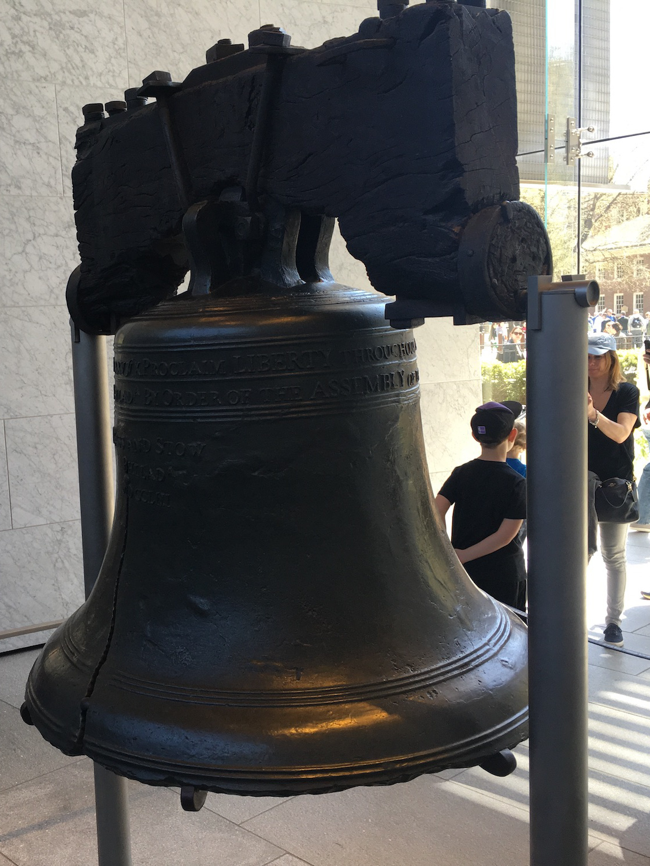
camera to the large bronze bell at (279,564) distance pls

In camera coordinates, the large bronze bell at (279,564) has a depth of 3.11 metres.

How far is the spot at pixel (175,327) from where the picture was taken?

In camera coordinates, the spot at pixel (175,327) has a depth of 3.12 metres.

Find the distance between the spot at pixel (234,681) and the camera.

Relative to the camera, the spot at pixel (234,681) sits at a depth of 3.03 metres.

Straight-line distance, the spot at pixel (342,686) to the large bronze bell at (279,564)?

Measured point to point, the spot at pixel (342,686) and the large bronze bell at (279,564) are 0.32 metres apart.

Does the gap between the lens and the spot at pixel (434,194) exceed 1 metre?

yep

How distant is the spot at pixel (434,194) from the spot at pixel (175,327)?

The distance of the spot at pixel (175,327) from the spot at pixel (434,194) is about 0.66 metres.

